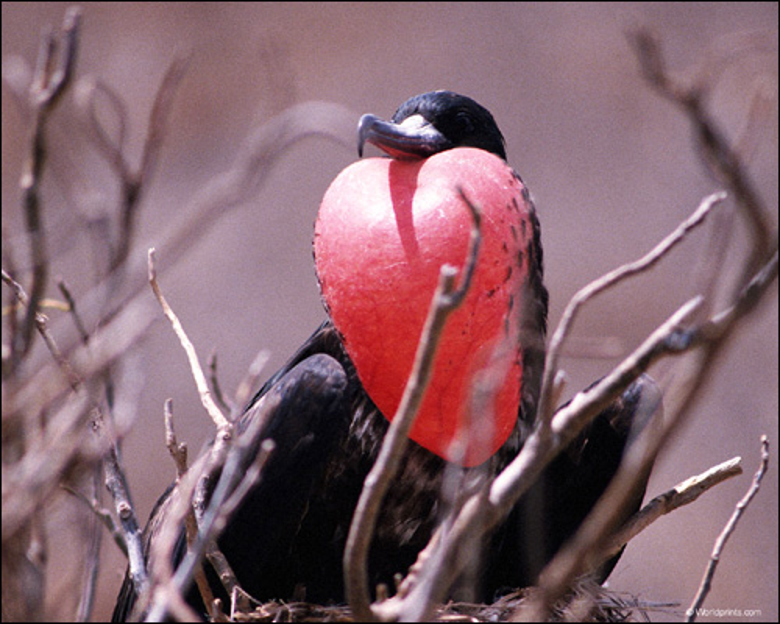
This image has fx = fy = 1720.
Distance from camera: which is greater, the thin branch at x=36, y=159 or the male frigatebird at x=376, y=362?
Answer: the male frigatebird
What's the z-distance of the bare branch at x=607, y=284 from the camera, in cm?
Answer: 115.4 centimetres
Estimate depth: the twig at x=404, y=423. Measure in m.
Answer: 1.126 metres
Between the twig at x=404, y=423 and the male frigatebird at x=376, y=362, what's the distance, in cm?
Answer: 38.9 centimetres
